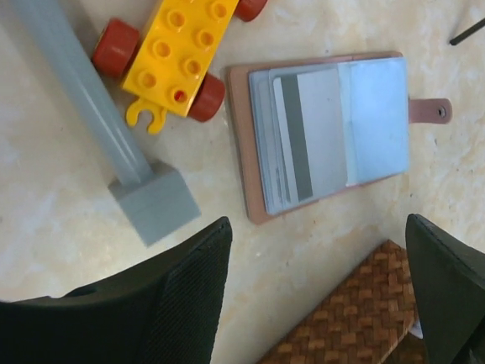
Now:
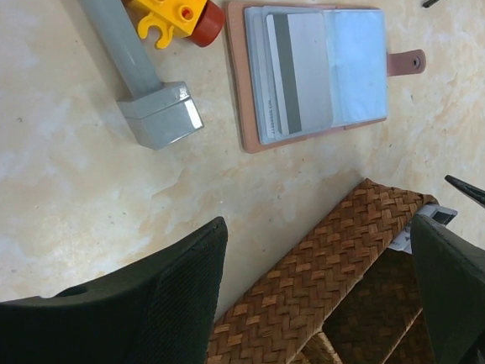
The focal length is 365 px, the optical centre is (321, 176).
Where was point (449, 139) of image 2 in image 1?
[476, 179]
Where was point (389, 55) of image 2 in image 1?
[411, 102]
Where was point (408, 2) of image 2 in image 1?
[433, 41]
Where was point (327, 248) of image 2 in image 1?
[343, 323]
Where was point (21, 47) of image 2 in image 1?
[0, 143]
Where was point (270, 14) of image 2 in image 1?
[277, 77]
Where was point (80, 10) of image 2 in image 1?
[65, 96]
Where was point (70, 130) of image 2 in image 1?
[56, 224]
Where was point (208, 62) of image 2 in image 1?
[209, 133]
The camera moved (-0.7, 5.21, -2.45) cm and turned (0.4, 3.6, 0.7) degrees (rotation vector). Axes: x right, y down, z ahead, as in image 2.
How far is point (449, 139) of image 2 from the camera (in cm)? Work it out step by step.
Same point in image 1: (476, 179)
Lens distortion: small
With the camera's turn undone = (476, 179) rotated by (-0.4, -3.6, -0.7) degrees = (450, 180)
Parallax in y = 180 - 139 = 41 px
Pixels from centre = 180 - 176 = 4 px
Depth = (focal length × move down - pixels from centre × move ahead) / parallax = (365 × 5.21 - 4 × (-2.45)) / 41 = (1901.65 - (-9.8)) / 41 = 1911.45 / 41 = 46.6 cm
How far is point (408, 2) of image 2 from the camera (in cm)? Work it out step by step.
Same point in image 1: (433, 41)
Lens distortion: small
With the camera's turn undone = (433, 41) rotated by (-0.4, -3.6, -0.7) degrees = (407, 45)
Parallax in y = 45 - 2 = 43 px
Pixels from centre = 45 - 176 = -131 px
Depth = (focal length × move down - pixels from centre × move ahead) / parallax = (365 × 5.21 - (-131) × (-2.45)) / 43 = (1901.65 - 320.95) / 43 = 1580.7 / 43 = 36.8 cm
